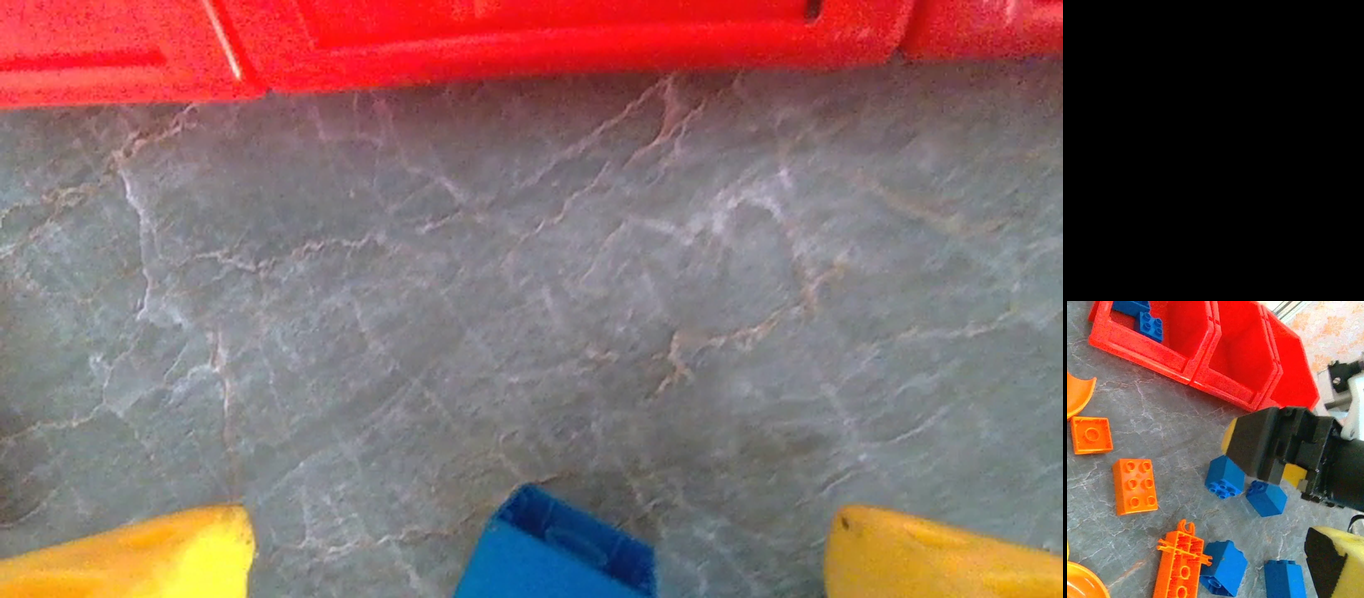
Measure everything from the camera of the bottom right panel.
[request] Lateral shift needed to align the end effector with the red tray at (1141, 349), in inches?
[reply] Something like 1.8 in left.
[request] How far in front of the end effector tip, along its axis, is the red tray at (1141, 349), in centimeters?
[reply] 20.5 cm ahead.
